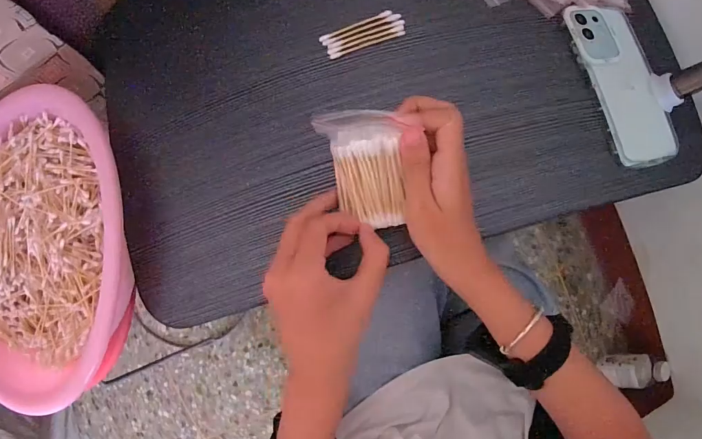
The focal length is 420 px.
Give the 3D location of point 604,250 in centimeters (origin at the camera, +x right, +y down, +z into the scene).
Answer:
(50.1, 4.7, 73.0)

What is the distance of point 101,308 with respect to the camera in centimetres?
30.5

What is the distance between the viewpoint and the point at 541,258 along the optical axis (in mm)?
791

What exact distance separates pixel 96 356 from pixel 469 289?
0.321 metres

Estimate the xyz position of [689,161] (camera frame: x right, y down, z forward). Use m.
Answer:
(0.325, -0.072, 0.313)

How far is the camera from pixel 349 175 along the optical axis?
296mm

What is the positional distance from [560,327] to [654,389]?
557 mm

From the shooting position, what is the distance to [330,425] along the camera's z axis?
0.278m

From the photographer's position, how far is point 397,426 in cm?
35.4

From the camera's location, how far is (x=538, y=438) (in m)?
0.329

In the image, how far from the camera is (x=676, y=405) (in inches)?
21.42

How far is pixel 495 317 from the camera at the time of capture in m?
0.292

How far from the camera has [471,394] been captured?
39.5 centimetres

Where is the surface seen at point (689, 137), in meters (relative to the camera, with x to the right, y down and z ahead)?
(0.330, -0.098, 0.316)
